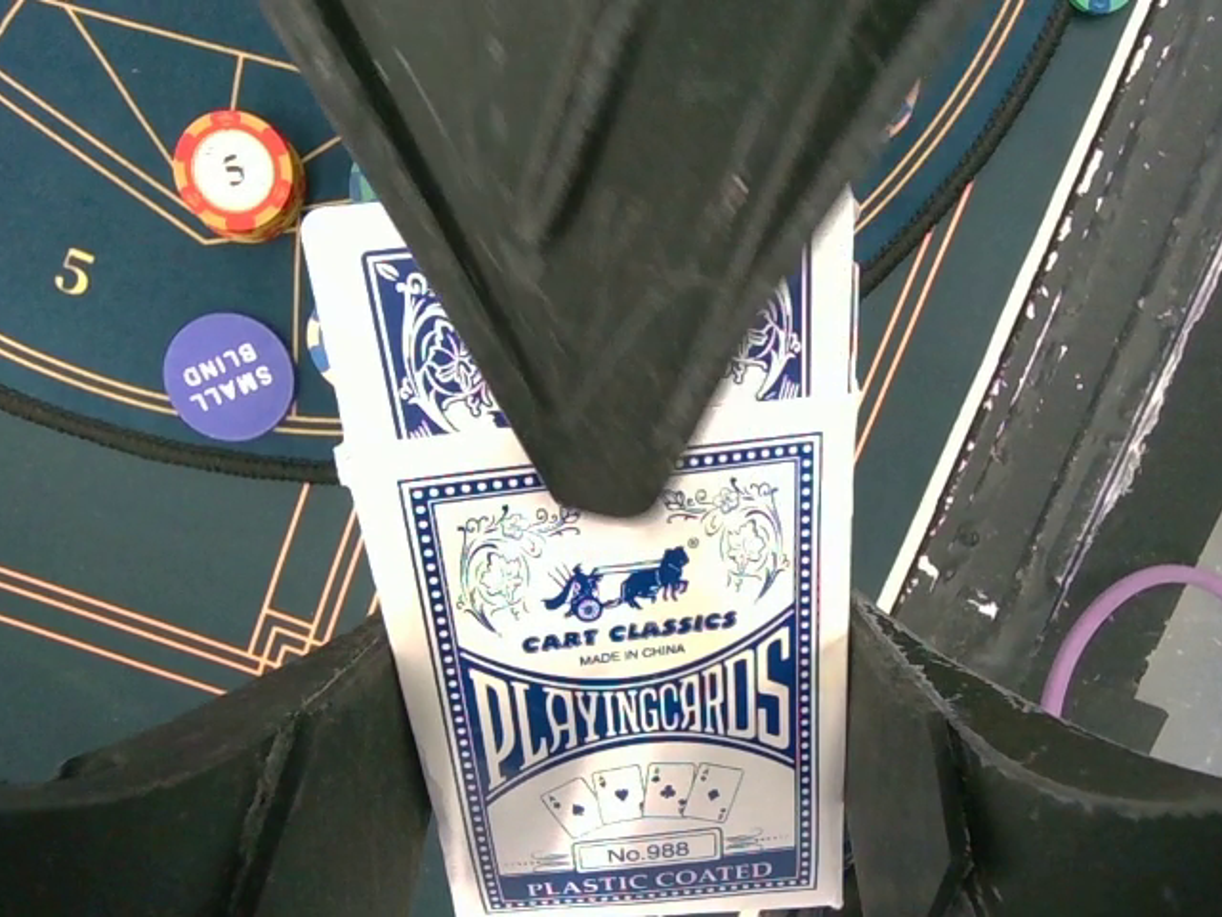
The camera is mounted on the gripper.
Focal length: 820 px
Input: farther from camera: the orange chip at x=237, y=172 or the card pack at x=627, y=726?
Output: I'd go with the orange chip.
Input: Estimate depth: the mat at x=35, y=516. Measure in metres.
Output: Depth: 0.313 metres.
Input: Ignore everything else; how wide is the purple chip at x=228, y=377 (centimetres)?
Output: That'd be about 4.9 centimetres.
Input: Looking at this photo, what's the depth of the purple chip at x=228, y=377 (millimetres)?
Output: Around 304 millimetres.
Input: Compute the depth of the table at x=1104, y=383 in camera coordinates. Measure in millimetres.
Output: The camera is 329 millimetres from the table at x=1104, y=383.
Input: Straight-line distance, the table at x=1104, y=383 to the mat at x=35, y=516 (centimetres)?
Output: Straight line: 42.4 centimetres.
